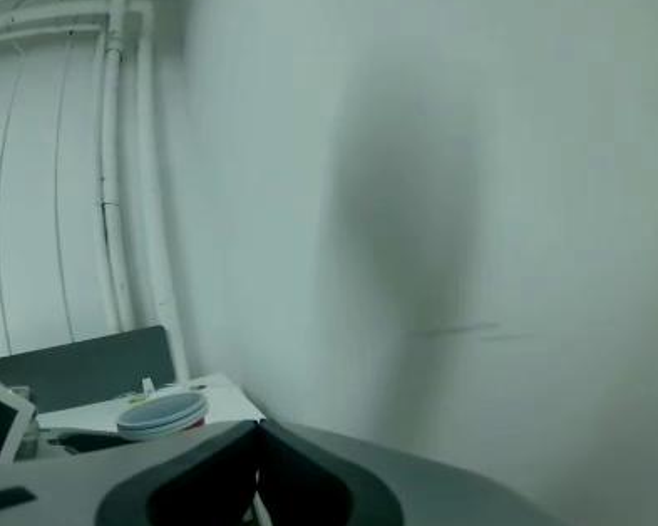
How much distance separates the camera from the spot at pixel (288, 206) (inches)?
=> approx. 22.1 inches
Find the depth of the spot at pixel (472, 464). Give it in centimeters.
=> approx. 27.3 centimeters
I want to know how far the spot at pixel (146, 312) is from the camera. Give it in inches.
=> approx. 33.8 inches
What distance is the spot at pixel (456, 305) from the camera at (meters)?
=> approx. 0.303 meters
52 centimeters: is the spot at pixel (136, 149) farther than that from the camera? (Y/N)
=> Y
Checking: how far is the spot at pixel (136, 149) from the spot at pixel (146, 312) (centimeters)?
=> approx. 78.2 centimeters
